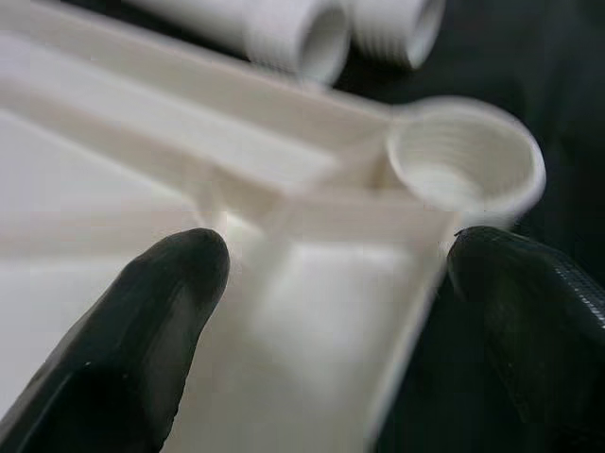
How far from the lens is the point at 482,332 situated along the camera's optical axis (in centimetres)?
8.5

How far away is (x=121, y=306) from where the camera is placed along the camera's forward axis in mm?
61

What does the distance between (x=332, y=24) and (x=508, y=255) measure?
0.166 m

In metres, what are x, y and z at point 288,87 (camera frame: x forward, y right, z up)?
(0.160, -0.008, 0.058)

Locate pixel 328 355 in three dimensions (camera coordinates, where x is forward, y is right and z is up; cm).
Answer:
(11.3, 0.6, -3.8)

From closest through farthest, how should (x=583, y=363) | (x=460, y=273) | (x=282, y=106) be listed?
1. (x=583, y=363)
2. (x=460, y=273)
3. (x=282, y=106)

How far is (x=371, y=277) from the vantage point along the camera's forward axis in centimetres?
12.9

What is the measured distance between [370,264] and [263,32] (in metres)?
0.132

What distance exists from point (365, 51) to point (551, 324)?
0.608 ft

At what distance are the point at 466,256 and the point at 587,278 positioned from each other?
0.094 feet

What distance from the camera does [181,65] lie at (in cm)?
17.8

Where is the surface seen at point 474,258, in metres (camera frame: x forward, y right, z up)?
(0.089, 0.038, -0.007)

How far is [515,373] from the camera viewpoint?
0.073m

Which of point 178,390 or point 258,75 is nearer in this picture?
point 178,390

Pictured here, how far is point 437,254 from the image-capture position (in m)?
0.126

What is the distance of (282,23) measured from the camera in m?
0.181

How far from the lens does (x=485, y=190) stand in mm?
146

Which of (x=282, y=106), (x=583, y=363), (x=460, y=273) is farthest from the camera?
(x=282, y=106)

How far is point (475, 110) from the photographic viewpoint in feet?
0.458

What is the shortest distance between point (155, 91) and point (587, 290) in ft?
0.632

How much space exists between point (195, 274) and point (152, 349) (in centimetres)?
2.1

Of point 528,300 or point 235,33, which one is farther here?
point 235,33
